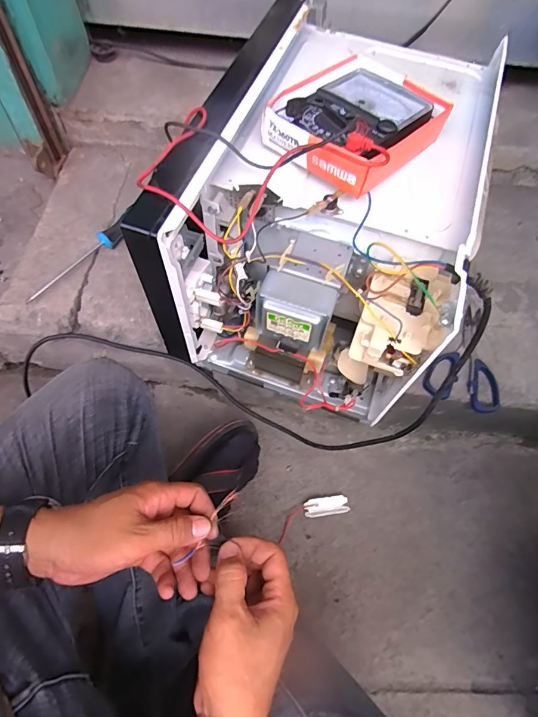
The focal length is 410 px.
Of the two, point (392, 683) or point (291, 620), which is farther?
point (392, 683)

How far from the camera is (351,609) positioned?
0.631 metres

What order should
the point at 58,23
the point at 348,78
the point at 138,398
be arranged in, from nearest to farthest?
1. the point at 348,78
2. the point at 138,398
3. the point at 58,23

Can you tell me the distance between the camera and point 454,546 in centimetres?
67.0

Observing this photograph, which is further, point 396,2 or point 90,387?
point 396,2

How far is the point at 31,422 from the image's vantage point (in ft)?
1.519

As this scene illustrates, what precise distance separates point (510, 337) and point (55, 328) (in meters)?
0.685

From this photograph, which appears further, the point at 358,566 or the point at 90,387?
the point at 358,566

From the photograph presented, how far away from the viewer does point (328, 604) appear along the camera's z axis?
0.634 meters

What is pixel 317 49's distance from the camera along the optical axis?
52.4cm

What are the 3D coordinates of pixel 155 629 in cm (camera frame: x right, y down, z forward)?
(-13.1, 31.3, 47.4)

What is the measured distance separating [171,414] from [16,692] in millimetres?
449

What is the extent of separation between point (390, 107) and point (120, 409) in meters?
0.446

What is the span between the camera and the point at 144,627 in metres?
0.477

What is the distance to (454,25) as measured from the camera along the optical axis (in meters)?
0.700

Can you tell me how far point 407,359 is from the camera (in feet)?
1.308

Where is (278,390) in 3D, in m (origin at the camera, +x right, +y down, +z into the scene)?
(0.013, 0.042, 0.541)

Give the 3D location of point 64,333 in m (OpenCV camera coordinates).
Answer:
(-0.308, -0.038, 0.618)

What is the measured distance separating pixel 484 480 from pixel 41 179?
3.229ft

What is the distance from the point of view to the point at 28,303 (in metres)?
0.600

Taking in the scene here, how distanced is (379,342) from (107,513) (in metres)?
0.270

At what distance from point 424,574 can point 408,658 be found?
11.8cm

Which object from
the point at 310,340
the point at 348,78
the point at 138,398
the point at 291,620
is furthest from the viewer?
the point at 138,398
